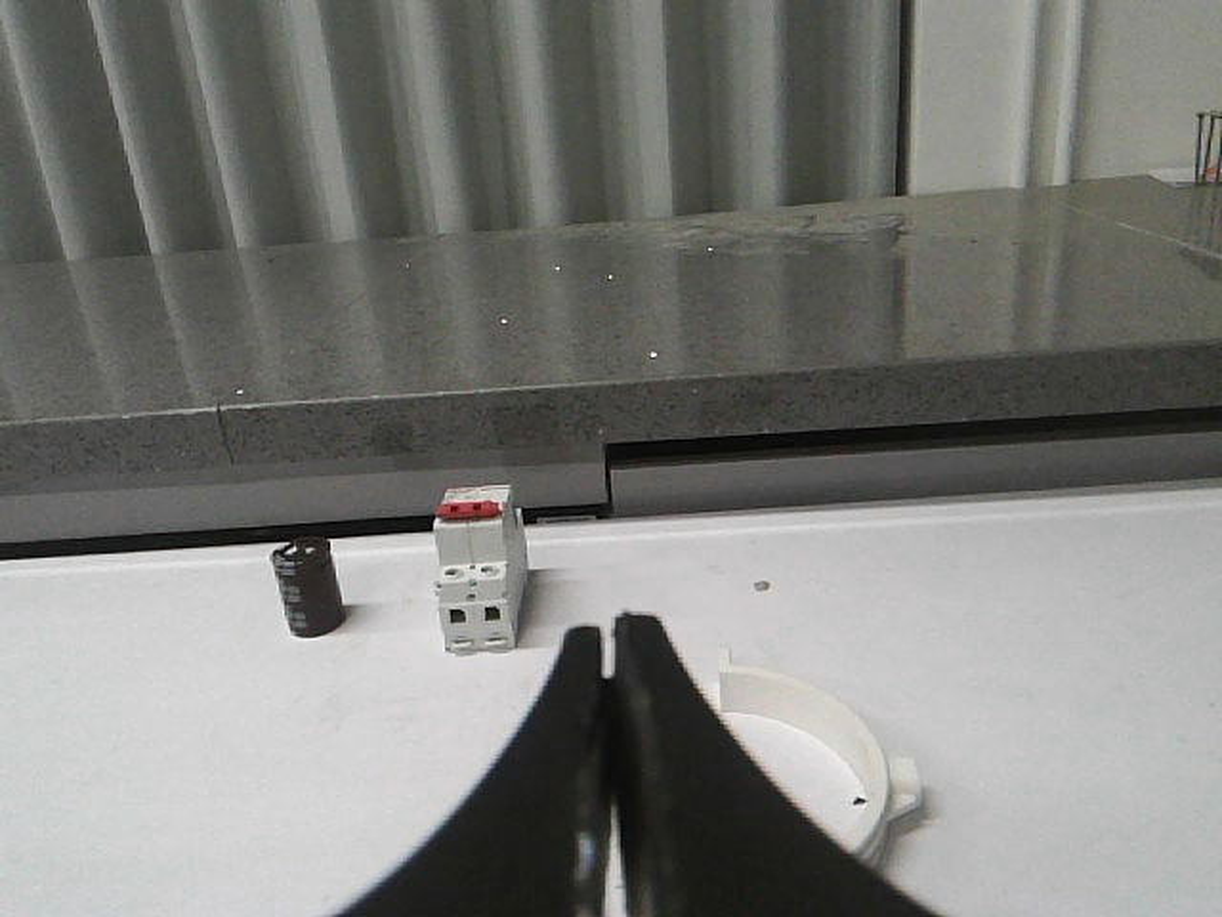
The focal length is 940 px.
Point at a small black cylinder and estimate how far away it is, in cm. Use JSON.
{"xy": [308, 587], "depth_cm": 49.8}
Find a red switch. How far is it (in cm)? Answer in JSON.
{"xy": [474, 511], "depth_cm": 47.4}
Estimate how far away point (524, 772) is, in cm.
8.0
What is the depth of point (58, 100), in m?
1.104
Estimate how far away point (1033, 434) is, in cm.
58.5
